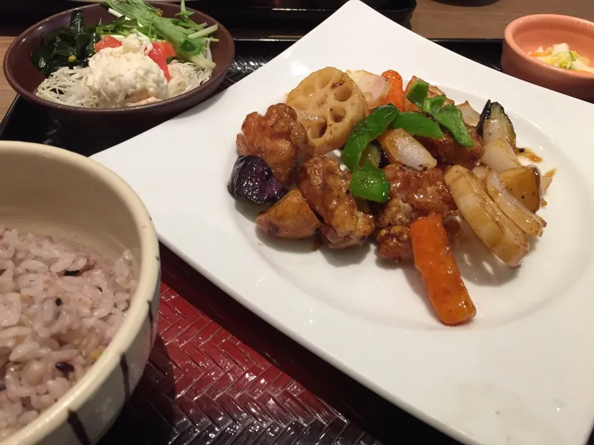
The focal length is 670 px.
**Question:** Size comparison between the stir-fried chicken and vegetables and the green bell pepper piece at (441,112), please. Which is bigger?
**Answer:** stir-fried chicken and vegetables

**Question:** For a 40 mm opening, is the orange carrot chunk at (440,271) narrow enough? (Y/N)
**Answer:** Y

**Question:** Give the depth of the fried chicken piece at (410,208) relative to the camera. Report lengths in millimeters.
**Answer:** 364

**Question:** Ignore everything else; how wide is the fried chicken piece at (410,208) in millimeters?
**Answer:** 39

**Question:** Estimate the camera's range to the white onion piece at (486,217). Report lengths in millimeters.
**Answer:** 347

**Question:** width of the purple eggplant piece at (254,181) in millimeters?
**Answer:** 31

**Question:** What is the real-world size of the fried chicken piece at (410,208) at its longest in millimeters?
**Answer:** 56

